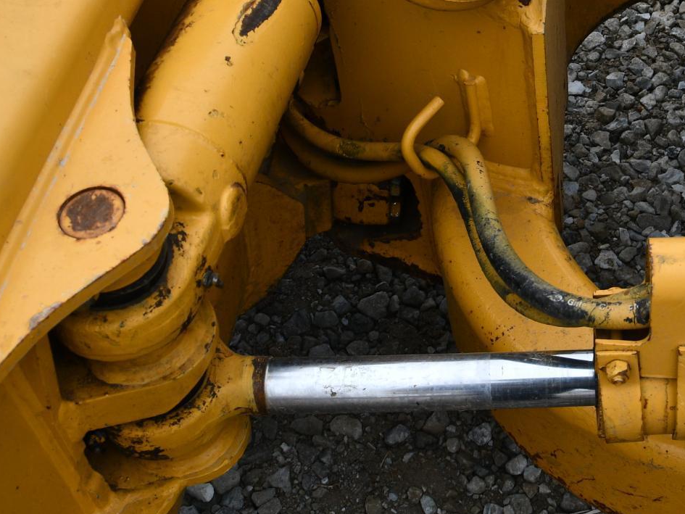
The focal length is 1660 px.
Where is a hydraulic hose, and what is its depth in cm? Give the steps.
Pixel: (473, 215)
Endpoints: (292, 108), (630, 328)
Apparent span = sqrt((630 - 292)^2 + (328 - 108)^2) = 403 px
True span: about 41.7 cm
Distance from the camera = focal length * true span / apparent span = 1660 * 41.7 / 403 = 171.8 cm
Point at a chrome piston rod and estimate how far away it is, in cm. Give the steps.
Pixel: (429, 383)
Endpoints: (256, 388), (595, 377)
Apparent span = sqrt((595 - 256)^2 + (388 - 377)^2) = 339 px
True span: about 31.7 cm
Distance from the camera = focal length * true span / apparent span = 1660 * 31.7 / 339 = 155.2 cm
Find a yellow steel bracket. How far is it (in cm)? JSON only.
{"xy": [57, 248], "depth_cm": 129.5}
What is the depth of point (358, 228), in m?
1.984
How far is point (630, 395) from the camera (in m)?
1.555
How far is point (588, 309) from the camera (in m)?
1.566
